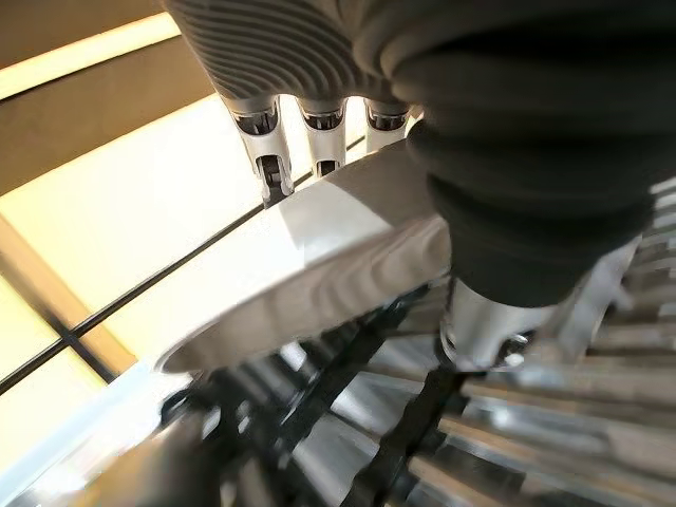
The spot at <580, 29> and the spot at <338, 69>: how much farther off is the second one?
Answer: 37mm
The spot at <575, 25> and the spot at <472, 230>: how much farther off is the second one?
Answer: 24mm
The spot at <504, 274> and the spot at <241, 268>: how much farther off is the second one?
Answer: 26mm
Please tell me the depth of the spot at <445, 191> as seen from the camera.
Answer: 63mm
Now find how far the spot at <445, 191> is from the spot at <580, 29>.
Answer: 29mm
